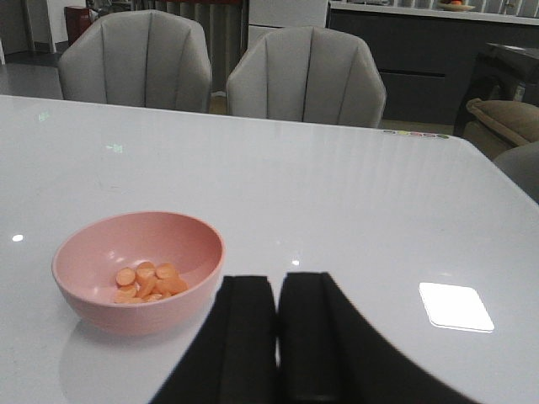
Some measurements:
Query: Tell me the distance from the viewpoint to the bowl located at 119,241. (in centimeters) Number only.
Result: 38.2
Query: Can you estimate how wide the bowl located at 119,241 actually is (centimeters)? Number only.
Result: 12.2
